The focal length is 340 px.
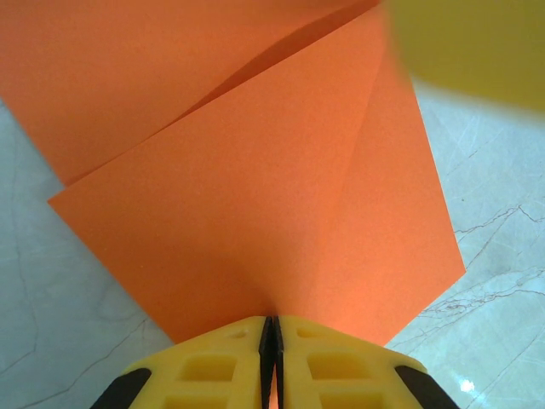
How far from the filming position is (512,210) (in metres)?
0.13

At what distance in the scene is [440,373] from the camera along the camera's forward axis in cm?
12.9

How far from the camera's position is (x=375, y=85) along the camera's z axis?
9.7 centimetres

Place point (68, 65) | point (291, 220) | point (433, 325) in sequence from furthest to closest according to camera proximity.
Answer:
1. point (433, 325)
2. point (291, 220)
3. point (68, 65)

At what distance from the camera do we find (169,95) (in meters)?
0.07

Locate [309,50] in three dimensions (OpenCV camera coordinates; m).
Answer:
(0.011, -0.040, 0.085)

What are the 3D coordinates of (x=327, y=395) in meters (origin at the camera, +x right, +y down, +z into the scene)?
(0.010, 0.032, 0.056)

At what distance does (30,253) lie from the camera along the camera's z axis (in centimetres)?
6.7

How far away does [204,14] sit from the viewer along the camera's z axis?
7.3cm

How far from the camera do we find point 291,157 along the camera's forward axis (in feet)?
0.29

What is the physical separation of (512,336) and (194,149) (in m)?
0.16

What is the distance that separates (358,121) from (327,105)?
0.01 m

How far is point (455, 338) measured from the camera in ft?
0.42

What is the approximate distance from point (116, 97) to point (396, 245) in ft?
0.30

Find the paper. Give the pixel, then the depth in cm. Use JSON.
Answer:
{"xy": [255, 196], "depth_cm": 8.4}

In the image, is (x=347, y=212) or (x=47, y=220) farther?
(x=347, y=212)

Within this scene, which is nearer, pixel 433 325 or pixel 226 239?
pixel 226 239

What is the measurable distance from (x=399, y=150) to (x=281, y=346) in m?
0.07
